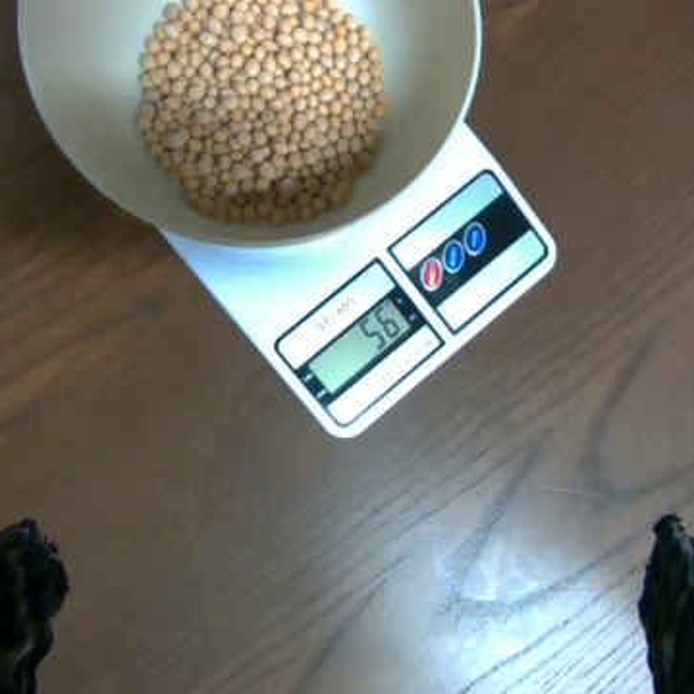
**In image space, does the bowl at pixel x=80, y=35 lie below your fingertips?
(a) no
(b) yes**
a

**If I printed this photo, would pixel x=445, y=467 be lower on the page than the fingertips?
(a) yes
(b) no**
b

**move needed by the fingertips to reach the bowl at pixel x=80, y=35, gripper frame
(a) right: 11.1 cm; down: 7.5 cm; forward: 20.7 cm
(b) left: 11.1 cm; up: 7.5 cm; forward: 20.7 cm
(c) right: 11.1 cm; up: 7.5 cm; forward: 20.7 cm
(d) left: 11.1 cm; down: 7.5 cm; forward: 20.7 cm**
b

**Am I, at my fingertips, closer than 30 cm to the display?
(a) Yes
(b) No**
a

